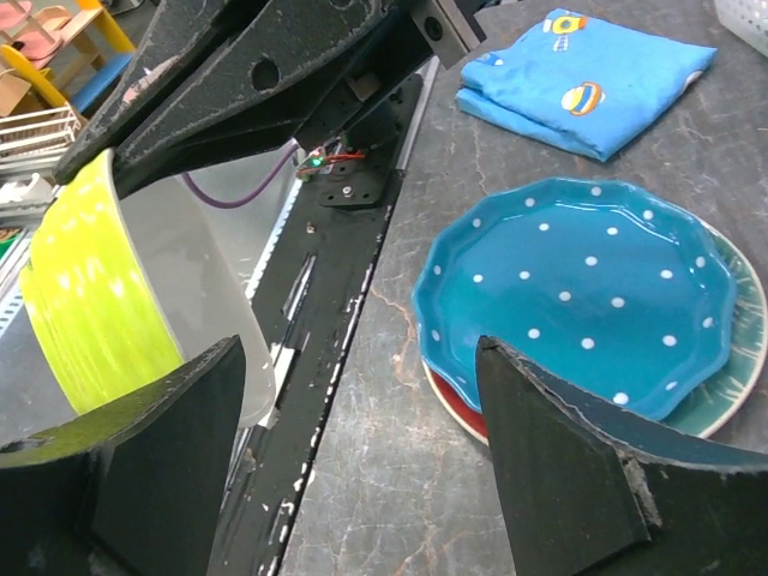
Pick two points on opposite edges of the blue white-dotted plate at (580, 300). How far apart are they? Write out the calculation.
Real size ~ 19.6 cm
Edge pixels: (413, 295), (734, 301)
Apparent size = sqrt((734 - 413)**2 + (301 - 295)**2) = 321 px
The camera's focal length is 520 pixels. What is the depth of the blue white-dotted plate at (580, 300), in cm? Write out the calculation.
Depth = focal length * real size / apparent size = 520 * 19.6 / 321 = 31.8 cm
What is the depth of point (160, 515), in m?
0.088
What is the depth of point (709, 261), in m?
0.320
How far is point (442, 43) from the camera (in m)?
0.131
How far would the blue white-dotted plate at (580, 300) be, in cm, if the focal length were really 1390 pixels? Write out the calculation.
Depth = focal length * real size / apparent size = 1390 * 19.6 / 321 = 84.9 cm
